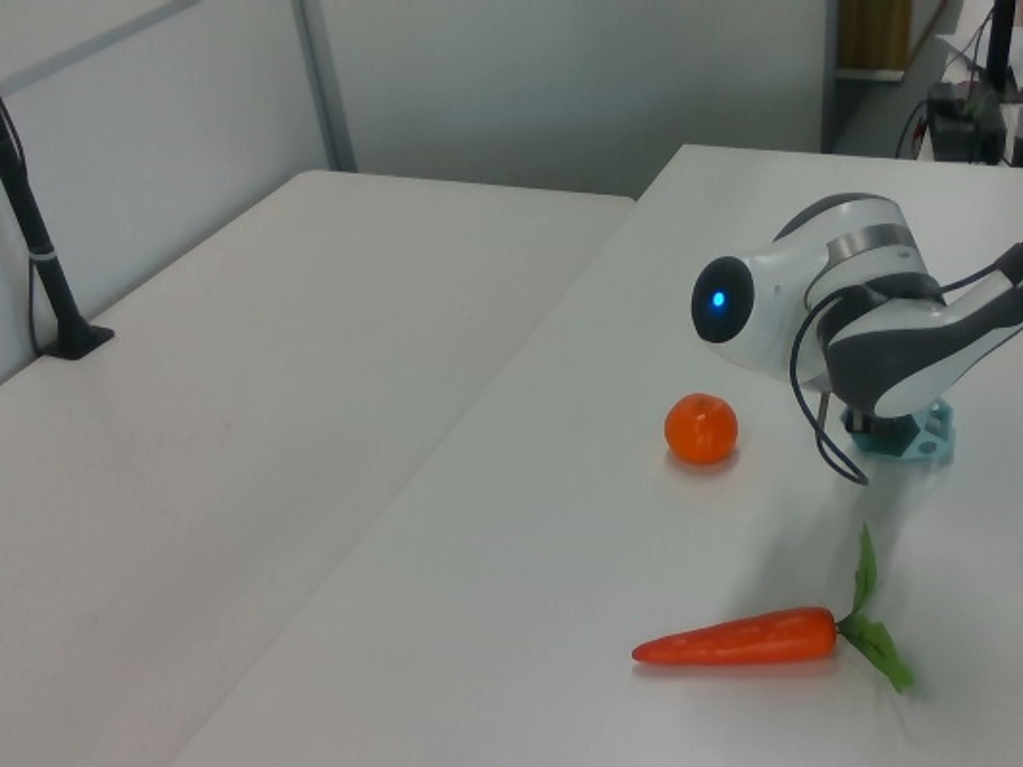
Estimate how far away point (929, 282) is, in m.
0.887
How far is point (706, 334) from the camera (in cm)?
93.0
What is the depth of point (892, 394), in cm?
86.9
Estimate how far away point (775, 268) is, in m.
0.901
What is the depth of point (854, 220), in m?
0.895
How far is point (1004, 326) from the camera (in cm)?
85.1
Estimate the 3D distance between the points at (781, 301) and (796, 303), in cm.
2.0
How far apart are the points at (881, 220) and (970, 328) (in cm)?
11.3
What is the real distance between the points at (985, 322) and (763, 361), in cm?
18.2
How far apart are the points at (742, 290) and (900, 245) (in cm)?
12.3
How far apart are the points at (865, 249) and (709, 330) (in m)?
0.134
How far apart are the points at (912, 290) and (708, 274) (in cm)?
15.9
